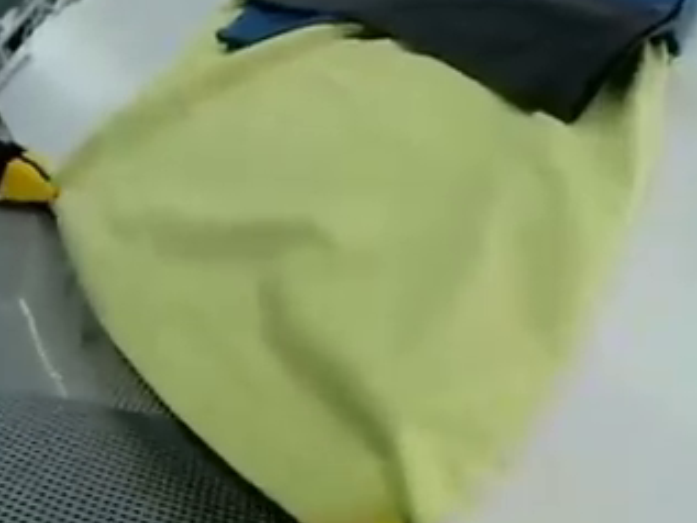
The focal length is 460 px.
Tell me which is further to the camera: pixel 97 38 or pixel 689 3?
pixel 97 38

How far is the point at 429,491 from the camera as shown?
11.2cm

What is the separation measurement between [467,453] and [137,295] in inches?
6.59

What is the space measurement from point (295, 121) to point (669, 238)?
17.0cm

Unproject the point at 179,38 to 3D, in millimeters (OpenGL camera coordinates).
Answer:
(-160, 207, -374)

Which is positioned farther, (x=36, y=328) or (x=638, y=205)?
(x=36, y=328)

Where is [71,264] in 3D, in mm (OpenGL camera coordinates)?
(-177, 4, -260)

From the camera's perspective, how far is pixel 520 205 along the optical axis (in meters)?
0.15

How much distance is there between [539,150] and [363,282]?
7.9 cm

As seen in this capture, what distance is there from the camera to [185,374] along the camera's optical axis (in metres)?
0.17

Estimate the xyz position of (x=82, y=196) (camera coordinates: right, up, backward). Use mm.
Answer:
(-188, 51, -288)

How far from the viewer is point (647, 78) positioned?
15.1cm

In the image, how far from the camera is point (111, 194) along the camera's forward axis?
26.7cm

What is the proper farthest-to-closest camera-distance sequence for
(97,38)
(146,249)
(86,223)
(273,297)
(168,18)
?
(97,38)
(168,18)
(86,223)
(146,249)
(273,297)

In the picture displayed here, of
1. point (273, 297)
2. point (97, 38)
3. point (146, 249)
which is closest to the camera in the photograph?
point (273, 297)

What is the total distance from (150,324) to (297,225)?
0.08m

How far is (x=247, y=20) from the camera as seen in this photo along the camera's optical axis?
12.19 inches

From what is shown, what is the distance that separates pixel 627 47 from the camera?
0.16 metres

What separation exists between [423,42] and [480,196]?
0.11 m

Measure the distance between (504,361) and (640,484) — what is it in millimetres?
54

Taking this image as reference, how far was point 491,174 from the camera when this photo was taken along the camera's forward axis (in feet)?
0.52

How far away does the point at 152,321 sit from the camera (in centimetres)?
19.6
